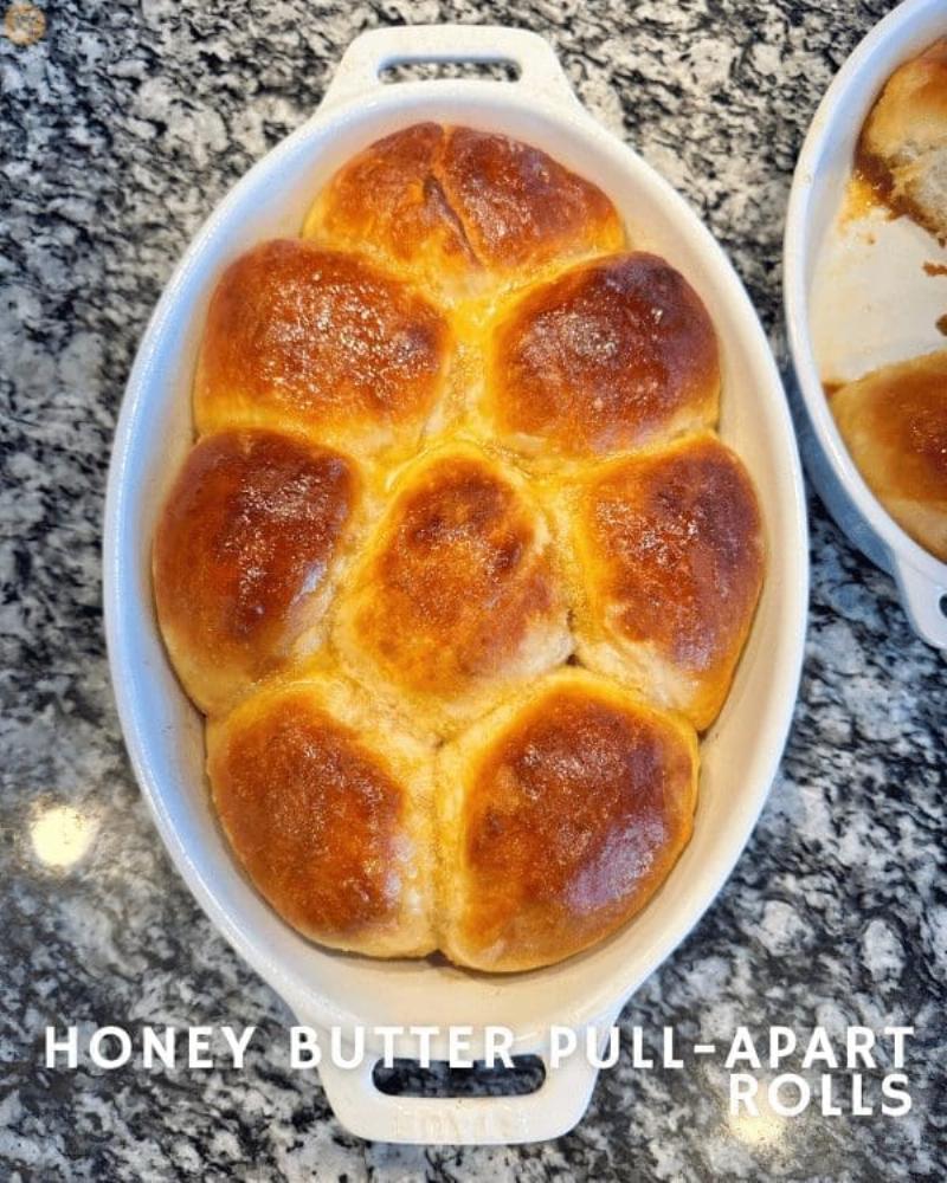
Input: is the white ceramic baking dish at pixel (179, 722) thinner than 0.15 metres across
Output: No.
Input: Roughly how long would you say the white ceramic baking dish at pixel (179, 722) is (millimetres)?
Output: Probably 342 millimetres.
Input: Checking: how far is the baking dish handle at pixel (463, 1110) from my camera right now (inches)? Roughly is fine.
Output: About 19 inches.
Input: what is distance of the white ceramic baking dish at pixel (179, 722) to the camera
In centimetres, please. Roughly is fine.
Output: Roughly 50 centimetres.
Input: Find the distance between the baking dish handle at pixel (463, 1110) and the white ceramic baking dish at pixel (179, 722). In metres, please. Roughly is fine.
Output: Roughly 0.15 metres in a straight line.
